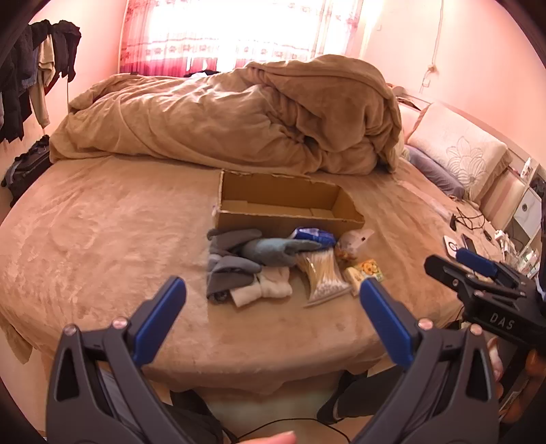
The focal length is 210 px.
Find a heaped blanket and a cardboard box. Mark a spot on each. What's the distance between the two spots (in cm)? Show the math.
Heaped blanket: at (328, 113), depth: about 44.2 cm
Cardboard box: at (273, 204), depth: about 43.1 cm
Gap in the image plane: about 26.0 cm
Depth gap = 44.2 - 43.1 = 1.1 cm
Total distance = sqrt(gap in the image plane^2 + depth gap^2) = sqrt(26.0^2 + 1.1^2) = 26.0 cm
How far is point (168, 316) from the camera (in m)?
0.088
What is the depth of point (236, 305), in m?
0.263
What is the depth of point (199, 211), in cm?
37.8
